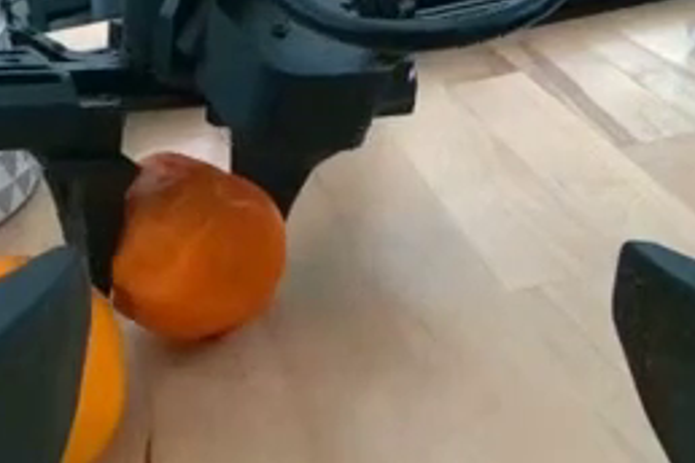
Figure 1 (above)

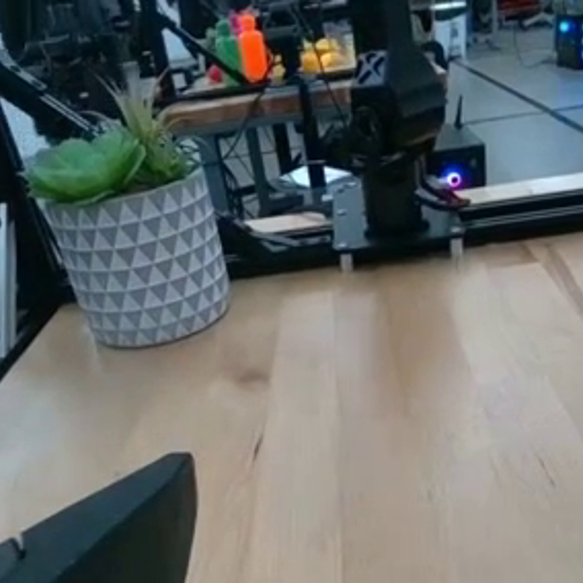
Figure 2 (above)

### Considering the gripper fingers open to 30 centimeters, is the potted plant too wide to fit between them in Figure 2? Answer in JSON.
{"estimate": false}

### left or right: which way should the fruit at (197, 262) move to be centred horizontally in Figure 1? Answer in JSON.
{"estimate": "right"}

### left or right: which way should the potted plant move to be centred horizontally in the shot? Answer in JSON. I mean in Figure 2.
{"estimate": "right"}

